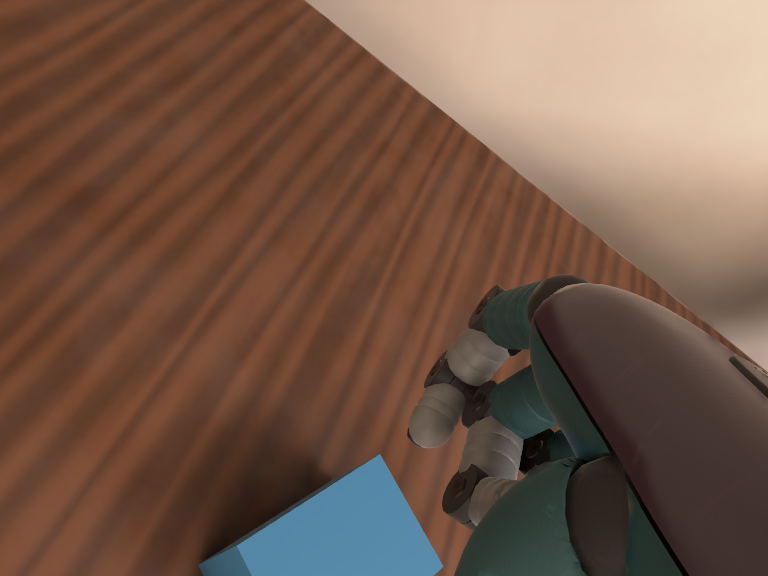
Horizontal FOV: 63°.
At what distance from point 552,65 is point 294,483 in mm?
592

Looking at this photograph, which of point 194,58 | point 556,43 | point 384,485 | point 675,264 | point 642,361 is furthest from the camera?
point 675,264

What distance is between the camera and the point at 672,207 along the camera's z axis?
78.2cm

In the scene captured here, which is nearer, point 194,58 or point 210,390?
point 210,390

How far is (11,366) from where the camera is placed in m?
0.23

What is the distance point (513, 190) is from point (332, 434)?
0.27m

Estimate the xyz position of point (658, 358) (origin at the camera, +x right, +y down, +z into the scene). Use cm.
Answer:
(4.4, 1.1, 10.1)

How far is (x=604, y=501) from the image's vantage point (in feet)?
0.29

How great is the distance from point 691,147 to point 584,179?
125mm

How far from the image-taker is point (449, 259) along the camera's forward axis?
406 mm

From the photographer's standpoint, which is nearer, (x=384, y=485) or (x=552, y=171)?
(x=384, y=485)

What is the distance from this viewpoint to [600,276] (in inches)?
19.62

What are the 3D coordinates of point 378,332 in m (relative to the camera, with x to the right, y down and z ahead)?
(-0.003, 0.024, 0.342)

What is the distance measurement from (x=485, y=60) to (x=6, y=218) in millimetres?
585

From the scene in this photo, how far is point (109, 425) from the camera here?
0.24 meters

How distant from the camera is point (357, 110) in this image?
429 millimetres

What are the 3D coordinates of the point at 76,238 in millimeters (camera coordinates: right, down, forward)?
(-135, -22, 274)

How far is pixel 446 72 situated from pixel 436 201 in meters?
0.38

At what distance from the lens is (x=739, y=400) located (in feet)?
0.29

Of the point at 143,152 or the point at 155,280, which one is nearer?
the point at 155,280

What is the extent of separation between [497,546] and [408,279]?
0.28 m

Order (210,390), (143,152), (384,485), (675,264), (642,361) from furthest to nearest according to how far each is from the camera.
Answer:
(675,264) → (143,152) → (210,390) → (384,485) → (642,361)

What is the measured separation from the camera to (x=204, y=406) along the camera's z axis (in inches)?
10.57
